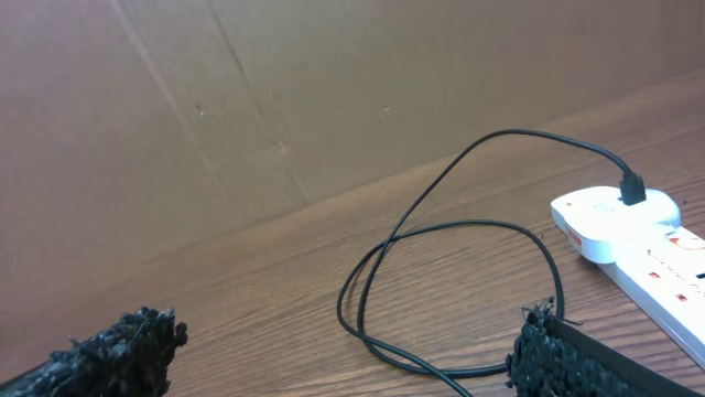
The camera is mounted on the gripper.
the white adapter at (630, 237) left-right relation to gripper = right
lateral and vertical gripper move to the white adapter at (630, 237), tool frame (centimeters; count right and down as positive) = [20.3, 6.2]
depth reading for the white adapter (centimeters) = 25.7
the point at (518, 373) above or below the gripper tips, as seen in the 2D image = below
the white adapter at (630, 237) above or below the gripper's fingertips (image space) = above
